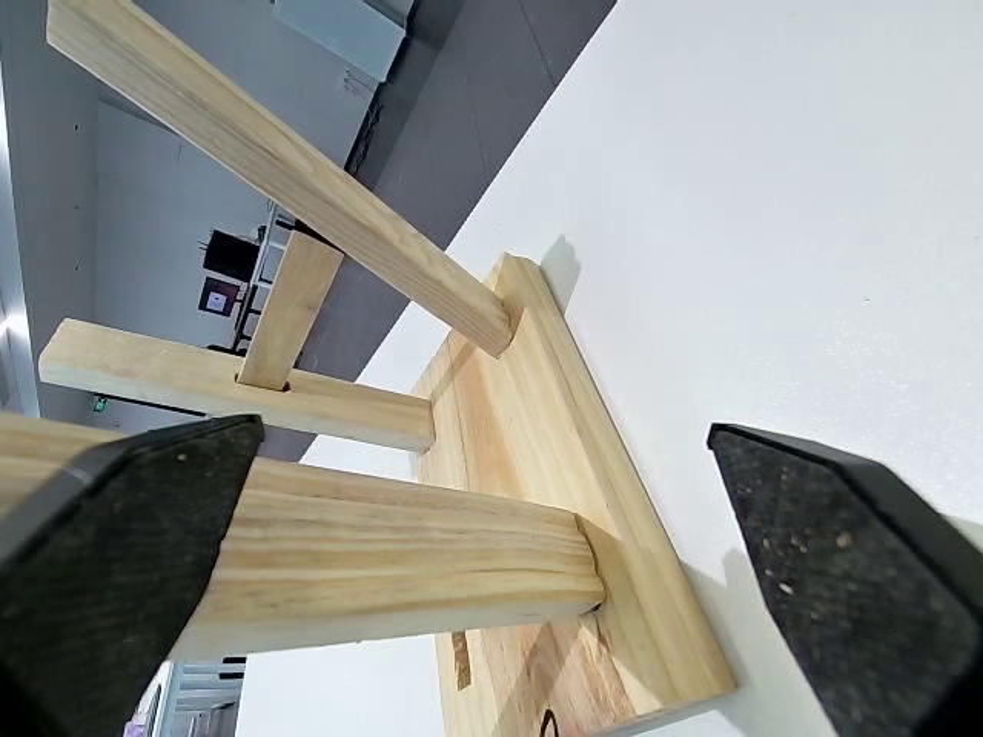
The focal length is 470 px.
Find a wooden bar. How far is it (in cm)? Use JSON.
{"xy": [278, 172], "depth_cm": 18.2}
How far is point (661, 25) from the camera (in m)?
0.250
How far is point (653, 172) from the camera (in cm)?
22.7
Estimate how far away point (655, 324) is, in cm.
20.0
